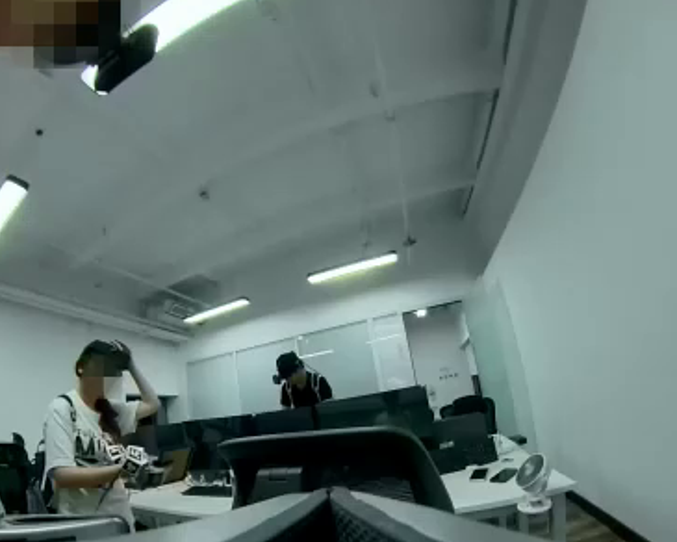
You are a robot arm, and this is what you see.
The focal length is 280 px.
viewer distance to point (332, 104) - 2.36 meters
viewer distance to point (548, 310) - 1.94 meters
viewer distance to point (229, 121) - 2.29 meters
